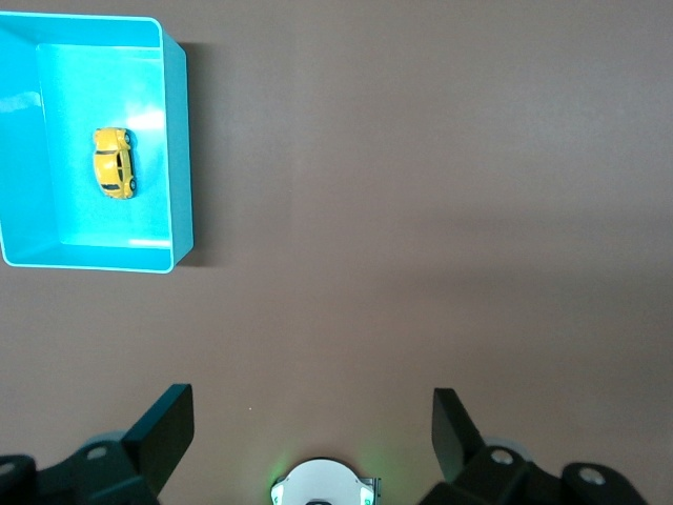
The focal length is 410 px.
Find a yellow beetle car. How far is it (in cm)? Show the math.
Location: (113, 168)
Opposite edges: (108, 127), (117, 198)
Size in the image = √((117 − 108)² + (198 − 127)²) = 72 px
Actual size ≈ 10.3 cm
Depth = focal length × actual size ÷ size in the image = 410 × 10.3 ÷ 72 = 58.7 cm
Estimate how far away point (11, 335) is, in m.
0.69
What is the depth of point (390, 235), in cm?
64.4
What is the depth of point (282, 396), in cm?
71.3
